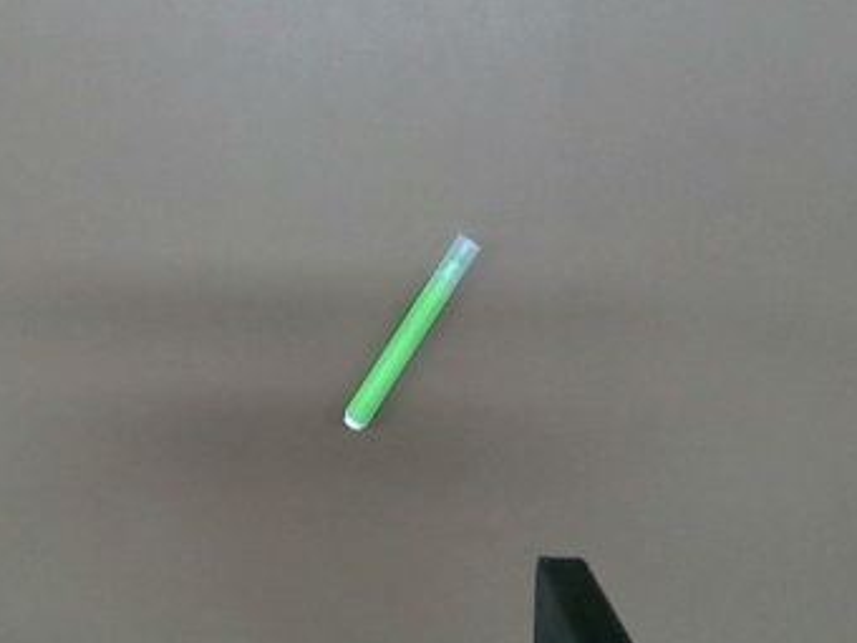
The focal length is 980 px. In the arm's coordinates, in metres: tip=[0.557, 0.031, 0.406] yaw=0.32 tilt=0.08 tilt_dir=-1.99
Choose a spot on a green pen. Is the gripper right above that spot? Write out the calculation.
Green pen: pixel (429, 306)
Where the gripper would land: (333, 211)
Gap right in the picture ≈ 0.055 m
Gap up in the picture ≈ -0.055 m
Picture right, in the arm's axes = (cos(yaw), sin(yaw)) = (cos(0.32), sin(0.32)) = (0.949, 0.315)
Picture up, in the arm's axes = (-sin(yaw), cos(yaw)) = (-0.315, 0.949)
Move = gap right × picture right + gap up × picture up = 0.055 × (0.949, 0.315) + (-0.055) × (-0.315, 0.949) = (0.070, -0.035) m
Target = tip + move = (0.557, 0.031) + (0.070, -0.035) = (0.627, -0.004) m
Length of the move = √(0.070² + (-0.035)²) = 0.078 m
Lined up (within 0.02 m)? 0.078 ≥ 0.02, so no
